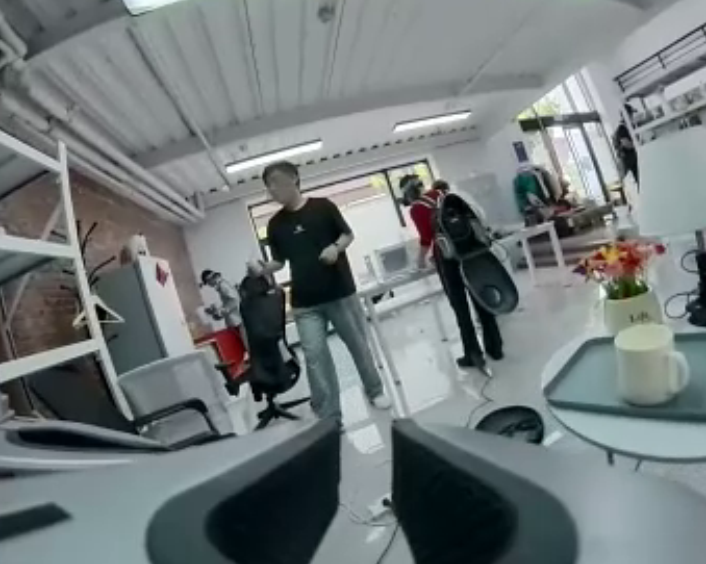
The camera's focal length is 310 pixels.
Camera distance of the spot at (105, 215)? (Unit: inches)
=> Around 100.7 inches
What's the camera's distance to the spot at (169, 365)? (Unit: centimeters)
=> Around 131.5 centimeters
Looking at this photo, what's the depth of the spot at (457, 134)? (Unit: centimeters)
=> Around 442.2 centimeters
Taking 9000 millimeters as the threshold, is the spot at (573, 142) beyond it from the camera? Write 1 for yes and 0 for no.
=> 0
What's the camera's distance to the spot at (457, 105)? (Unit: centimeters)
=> Around 386.4 centimeters
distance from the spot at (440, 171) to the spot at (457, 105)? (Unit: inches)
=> Around 39.2 inches
